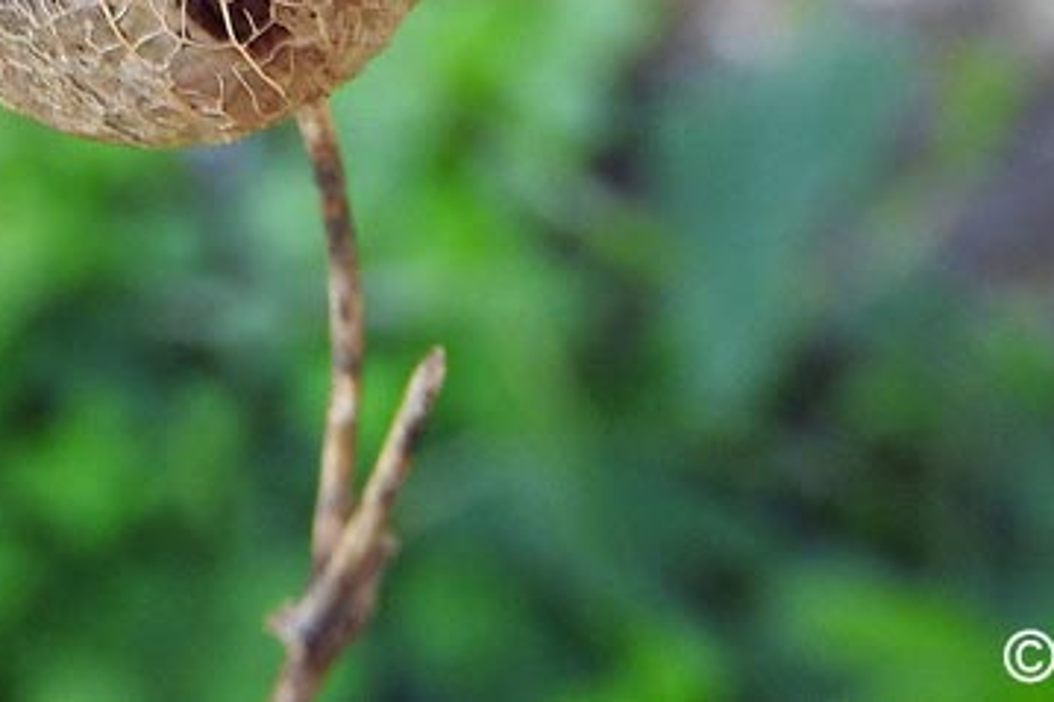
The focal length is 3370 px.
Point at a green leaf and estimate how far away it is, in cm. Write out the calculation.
Location: (767, 198)
Endpoints: (688, 400), (838, 24)
Size in pixels = √((838 − 688)² + (400 − 24)²) = 405 px
Actual size ≈ 2.2 cm
Depth = focal length × actual size / size in pixels = 3370 × 2.2 / 405 = 18.3 cm
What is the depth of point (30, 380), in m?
0.20
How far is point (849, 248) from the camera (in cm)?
20.2
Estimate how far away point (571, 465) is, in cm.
18.1
